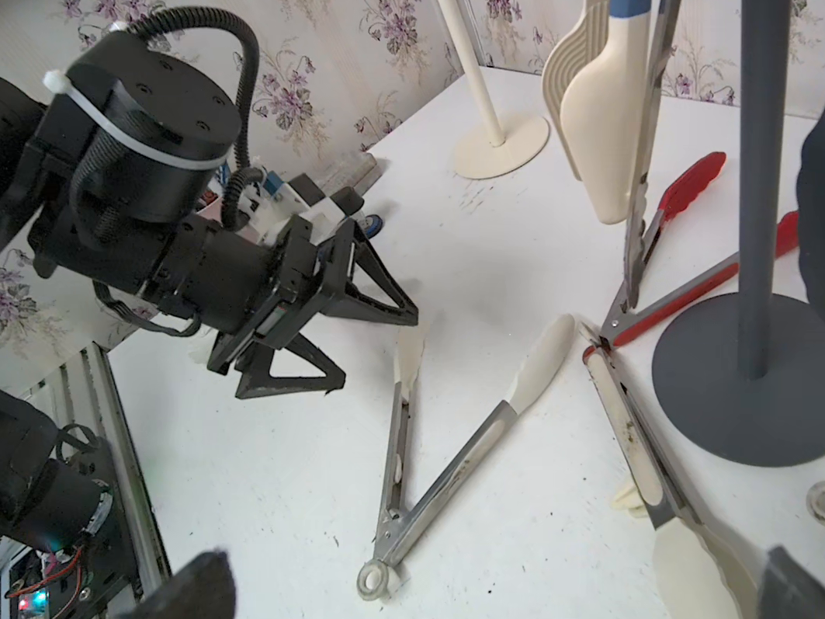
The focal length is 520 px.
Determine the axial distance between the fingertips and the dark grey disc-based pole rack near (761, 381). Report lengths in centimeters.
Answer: approx. 24.6 cm
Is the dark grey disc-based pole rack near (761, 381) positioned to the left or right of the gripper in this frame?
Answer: right
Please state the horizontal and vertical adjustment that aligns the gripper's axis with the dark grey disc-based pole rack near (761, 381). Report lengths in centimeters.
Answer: right 19.5 cm, then down 13.6 cm
